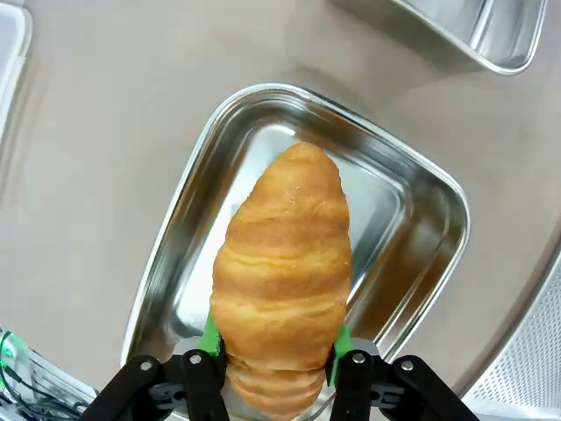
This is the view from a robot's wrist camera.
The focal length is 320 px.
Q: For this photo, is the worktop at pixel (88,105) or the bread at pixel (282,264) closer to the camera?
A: bread
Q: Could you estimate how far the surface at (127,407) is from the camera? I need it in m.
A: 0.073
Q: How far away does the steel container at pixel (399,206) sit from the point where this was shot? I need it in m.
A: 0.177
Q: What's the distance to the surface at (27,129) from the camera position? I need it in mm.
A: 167
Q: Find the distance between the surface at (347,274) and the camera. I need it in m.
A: 0.111
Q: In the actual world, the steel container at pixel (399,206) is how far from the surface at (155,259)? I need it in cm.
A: 13.4
